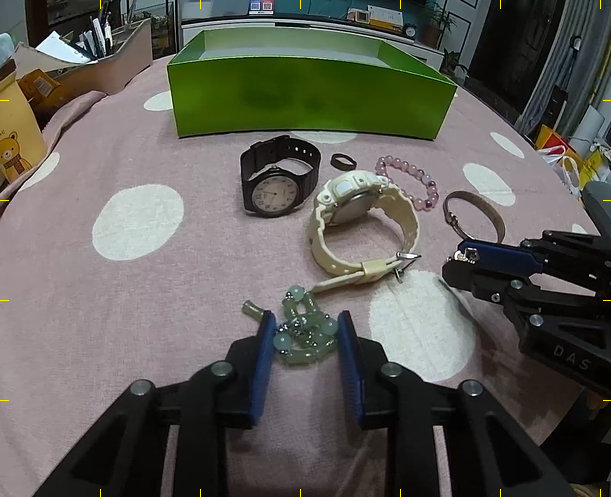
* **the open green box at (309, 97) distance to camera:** 8.3 inches.
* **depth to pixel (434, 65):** 68.9 inches.
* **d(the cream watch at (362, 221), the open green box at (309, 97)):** 4.8 inches.
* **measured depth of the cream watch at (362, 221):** 7.0 inches.
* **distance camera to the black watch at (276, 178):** 6.0 inches.
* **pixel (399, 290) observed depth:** 5.9 inches.
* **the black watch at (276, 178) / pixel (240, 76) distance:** 4.3 inches.
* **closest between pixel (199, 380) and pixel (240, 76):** Pixel (199, 380).
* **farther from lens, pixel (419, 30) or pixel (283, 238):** Pixel (419, 30).
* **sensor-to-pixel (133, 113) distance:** 9.7 inches.
